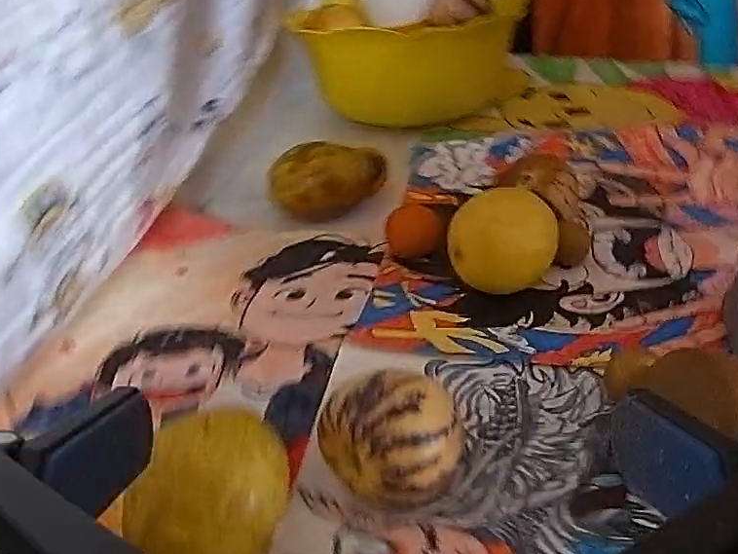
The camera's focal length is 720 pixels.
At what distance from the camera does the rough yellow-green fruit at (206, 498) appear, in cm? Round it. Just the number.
21
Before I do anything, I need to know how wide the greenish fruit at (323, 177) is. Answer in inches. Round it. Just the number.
2
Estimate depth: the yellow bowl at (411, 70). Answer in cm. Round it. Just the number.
57
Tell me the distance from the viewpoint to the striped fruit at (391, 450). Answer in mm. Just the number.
232
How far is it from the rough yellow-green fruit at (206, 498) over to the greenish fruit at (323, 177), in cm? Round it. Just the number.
27
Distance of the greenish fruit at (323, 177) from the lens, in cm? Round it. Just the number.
46
